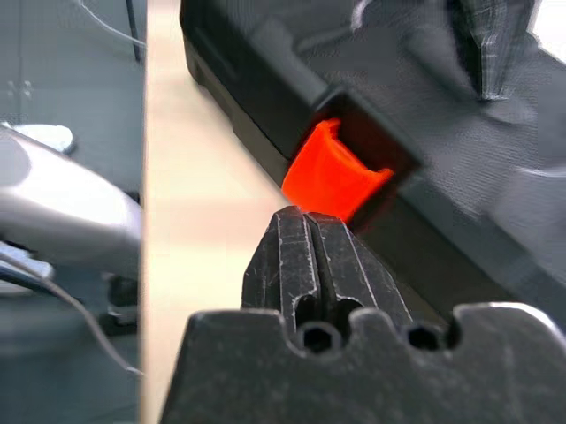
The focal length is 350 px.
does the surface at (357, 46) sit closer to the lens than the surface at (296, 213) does no
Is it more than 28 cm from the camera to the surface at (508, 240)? no
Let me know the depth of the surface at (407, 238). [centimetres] 12.5 cm
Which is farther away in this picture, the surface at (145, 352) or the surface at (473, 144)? the surface at (473, 144)
